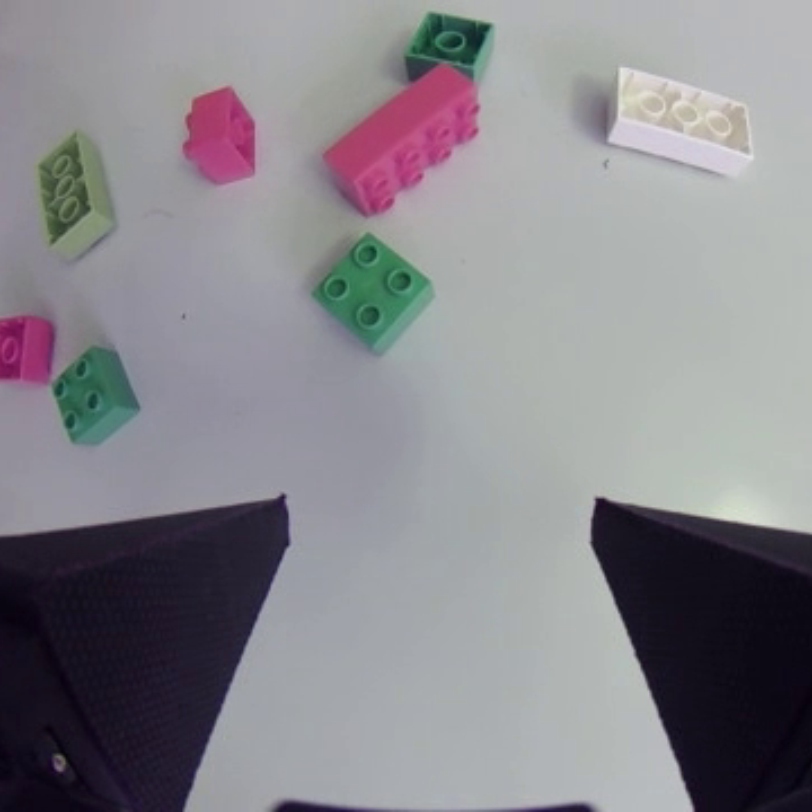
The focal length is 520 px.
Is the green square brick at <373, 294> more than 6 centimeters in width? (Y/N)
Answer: N.
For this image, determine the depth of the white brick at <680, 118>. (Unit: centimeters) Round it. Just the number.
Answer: 18
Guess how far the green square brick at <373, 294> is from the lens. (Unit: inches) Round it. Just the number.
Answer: 7
